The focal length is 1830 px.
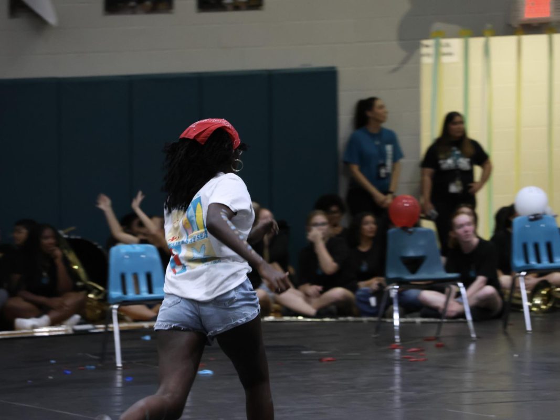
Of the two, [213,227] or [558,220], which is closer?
[213,227]

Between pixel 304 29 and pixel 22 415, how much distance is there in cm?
1175

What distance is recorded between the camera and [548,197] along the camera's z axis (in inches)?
831

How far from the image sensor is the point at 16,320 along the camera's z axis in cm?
1730

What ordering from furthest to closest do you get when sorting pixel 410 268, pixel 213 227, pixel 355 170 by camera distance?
1. pixel 355 170
2. pixel 410 268
3. pixel 213 227

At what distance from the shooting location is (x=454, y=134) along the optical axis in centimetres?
1959

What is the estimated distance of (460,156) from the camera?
1980 centimetres

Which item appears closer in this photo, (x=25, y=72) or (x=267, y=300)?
(x=267, y=300)

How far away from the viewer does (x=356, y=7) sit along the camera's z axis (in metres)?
21.6

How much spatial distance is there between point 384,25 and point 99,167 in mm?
3760

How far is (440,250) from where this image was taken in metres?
19.6

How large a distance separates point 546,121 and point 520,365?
28.2 feet

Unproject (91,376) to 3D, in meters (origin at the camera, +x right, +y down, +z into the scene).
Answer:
(-1.34, 1.18, 13.03)

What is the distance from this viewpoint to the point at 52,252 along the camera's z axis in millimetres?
17998

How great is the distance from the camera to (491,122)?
69.6ft

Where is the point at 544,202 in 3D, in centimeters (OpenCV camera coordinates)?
(259, -7, 1796)

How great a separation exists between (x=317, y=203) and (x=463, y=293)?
4827mm

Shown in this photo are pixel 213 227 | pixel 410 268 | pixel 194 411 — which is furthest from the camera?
pixel 410 268

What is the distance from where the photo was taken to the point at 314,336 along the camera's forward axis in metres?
16.5

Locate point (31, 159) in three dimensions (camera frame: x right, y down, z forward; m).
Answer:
(-2.95, -0.60, 21.79)

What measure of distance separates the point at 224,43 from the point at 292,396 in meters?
11.0

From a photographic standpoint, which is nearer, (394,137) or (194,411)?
(194,411)

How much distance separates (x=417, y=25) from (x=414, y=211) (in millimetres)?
4642
